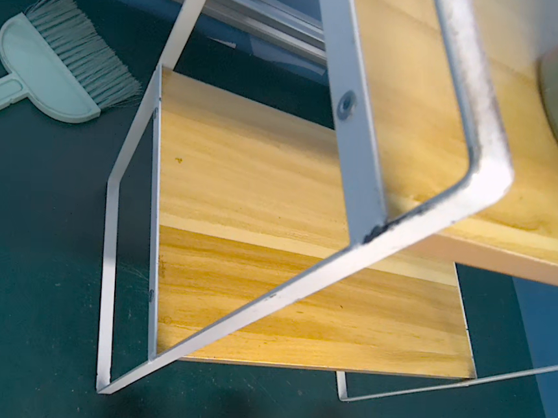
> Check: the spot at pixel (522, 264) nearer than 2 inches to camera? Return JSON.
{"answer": false}
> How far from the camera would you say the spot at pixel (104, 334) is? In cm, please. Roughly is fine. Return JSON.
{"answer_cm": 36}
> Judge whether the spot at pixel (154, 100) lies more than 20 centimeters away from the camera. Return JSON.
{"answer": true}
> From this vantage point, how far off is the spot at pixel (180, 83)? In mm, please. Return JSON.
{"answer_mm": 321}
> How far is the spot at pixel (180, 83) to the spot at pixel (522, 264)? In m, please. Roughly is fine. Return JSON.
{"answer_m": 0.25}
